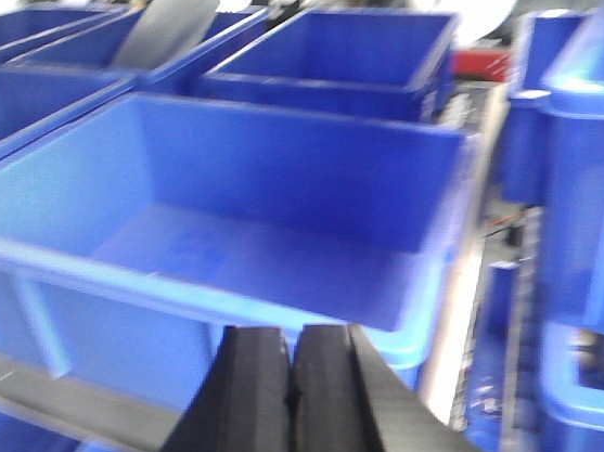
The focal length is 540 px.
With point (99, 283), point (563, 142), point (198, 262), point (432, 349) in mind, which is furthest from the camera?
point (198, 262)

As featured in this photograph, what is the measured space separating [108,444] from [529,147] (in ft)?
2.12

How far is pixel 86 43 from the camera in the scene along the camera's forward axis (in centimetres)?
107.0

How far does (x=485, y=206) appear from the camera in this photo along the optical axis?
0.80 m

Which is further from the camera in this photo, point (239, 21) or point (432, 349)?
point (239, 21)

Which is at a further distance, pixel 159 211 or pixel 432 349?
pixel 159 211

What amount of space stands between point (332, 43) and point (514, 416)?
2.798ft

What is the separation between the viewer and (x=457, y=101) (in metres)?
1.21

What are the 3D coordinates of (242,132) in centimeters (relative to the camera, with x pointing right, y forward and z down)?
(-7.6, 67.9, -11.9)

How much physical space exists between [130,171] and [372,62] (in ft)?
1.98

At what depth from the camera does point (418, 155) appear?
0.60 meters

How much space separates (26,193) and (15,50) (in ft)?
1.82

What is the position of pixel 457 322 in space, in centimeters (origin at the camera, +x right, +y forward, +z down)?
(17.0, 60.0, 10.6)

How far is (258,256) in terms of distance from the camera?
672 millimetres

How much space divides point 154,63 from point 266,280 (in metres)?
0.52

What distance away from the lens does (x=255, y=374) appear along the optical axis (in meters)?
0.10

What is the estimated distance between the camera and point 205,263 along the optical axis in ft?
2.18

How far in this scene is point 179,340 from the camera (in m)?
0.41

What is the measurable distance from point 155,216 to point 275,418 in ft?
2.33

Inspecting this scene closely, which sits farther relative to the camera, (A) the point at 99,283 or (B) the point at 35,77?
(B) the point at 35,77

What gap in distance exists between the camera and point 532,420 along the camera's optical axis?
507mm

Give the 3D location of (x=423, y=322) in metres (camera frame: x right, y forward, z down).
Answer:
(0.079, 0.357, 0.063)

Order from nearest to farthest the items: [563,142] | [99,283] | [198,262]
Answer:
[563,142] < [99,283] < [198,262]
